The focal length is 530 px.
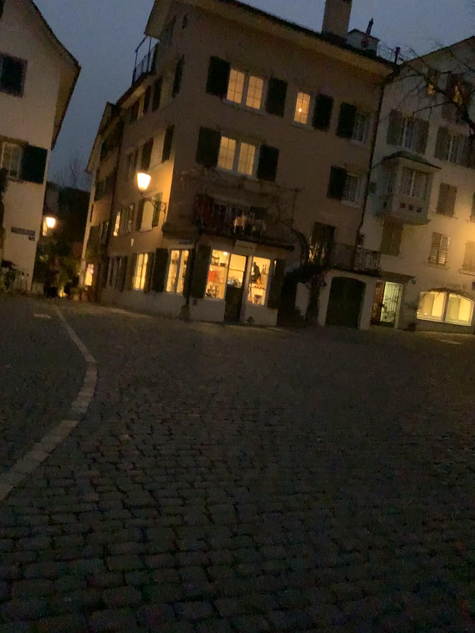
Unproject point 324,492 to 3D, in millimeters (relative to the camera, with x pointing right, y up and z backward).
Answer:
(583, -1217, -3520)

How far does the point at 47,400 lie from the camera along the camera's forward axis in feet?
15.6

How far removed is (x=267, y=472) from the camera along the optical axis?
3762mm

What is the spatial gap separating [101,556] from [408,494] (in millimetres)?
2213

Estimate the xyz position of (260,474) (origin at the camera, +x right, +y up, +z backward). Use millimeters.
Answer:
(162, -1156, -3693)

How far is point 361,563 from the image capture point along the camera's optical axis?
2617 mm

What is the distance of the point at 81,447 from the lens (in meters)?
3.75

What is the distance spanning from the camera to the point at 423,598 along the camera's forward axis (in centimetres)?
236

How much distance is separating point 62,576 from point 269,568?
0.93 metres

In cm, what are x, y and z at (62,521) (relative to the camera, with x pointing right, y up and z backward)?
(-88, -107, -266)

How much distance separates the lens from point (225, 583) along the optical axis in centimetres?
229

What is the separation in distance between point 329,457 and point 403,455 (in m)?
0.77

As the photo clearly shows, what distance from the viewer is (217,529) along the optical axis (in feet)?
9.14

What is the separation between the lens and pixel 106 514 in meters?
2.79

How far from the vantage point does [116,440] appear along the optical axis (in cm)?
401
